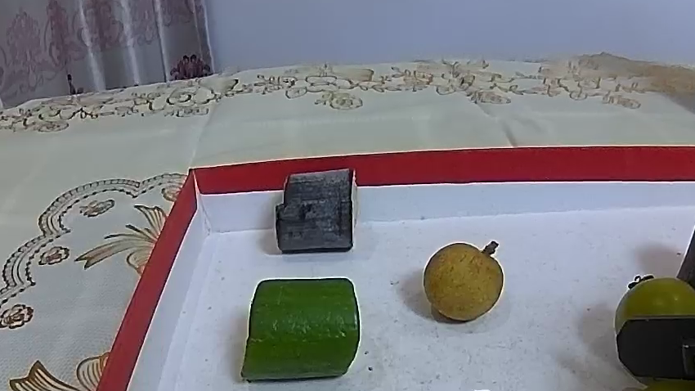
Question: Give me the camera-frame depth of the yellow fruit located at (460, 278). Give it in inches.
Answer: The yellow fruit located at (460, 278) sits about 8.5in away.

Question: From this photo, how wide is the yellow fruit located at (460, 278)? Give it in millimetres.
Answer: About 30mm.

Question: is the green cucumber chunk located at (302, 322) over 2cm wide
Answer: yes

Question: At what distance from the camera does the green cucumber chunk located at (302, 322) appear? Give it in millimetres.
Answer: It's roughly 195mm from the lens.

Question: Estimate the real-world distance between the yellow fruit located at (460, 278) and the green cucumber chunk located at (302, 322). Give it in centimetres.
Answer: It's about 6.3cm.

